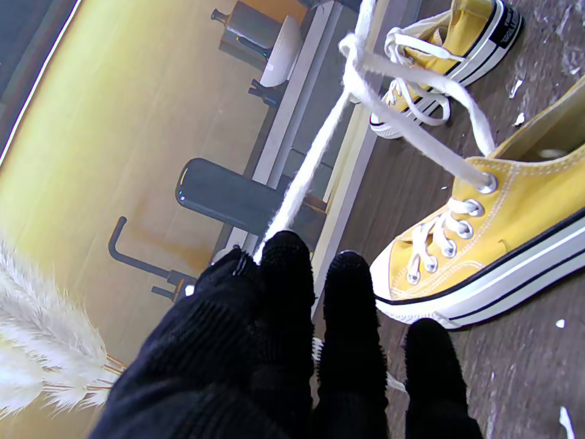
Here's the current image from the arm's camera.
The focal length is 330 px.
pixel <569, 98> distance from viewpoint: 15.7 centimetres
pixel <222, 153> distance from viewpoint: 54.6 centimetres
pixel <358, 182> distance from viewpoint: 52.9 centimetres
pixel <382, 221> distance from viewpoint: 39.2 centimetres
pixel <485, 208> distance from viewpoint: 17.5 centimetres
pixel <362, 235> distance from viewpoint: 43.1 centimetres
